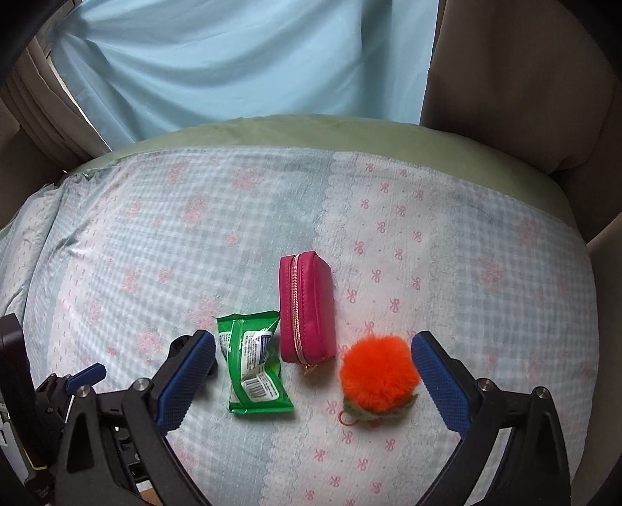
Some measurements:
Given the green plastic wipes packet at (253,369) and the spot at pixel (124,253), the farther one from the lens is the spot at pixel (124,253).
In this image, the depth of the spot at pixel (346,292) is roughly 26.0 centimeters.
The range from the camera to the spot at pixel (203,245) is 30.7 centimeters.
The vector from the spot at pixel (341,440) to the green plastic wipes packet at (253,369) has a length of 12.2 centimeters.
